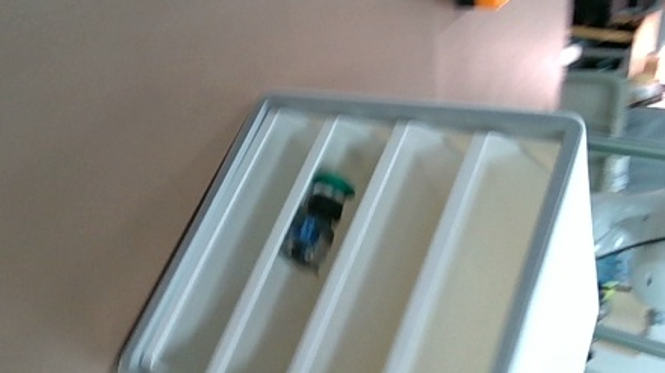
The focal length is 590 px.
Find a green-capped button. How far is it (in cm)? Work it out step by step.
Position in the image: (316, 219)
Opposite edges: (297, 263), (339, 175)
Apparent size = sqrt((339 - 297)^2 + (263 - 175)^2) = 98 px
Actual size ≈ 7.9 cm
Depth = focal length * actual size / apparent size = 590 * 7.9 / 98 = 47.6 cm
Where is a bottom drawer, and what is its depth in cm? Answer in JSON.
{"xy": [233, 274], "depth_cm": 48.4}
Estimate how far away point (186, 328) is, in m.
0.48
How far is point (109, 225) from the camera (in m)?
0.44
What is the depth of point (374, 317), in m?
0.41
